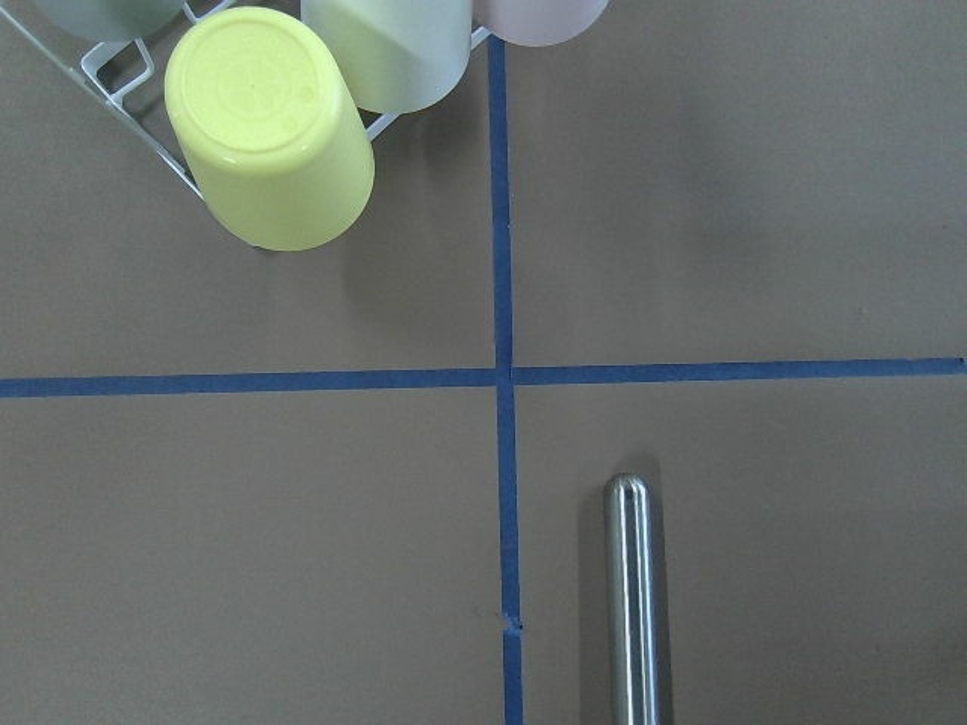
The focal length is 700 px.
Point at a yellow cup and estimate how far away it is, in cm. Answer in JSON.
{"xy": [269, 132], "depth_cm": 22.9}
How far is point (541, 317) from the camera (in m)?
0.390
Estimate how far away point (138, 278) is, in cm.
37.9
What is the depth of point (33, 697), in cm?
36.7
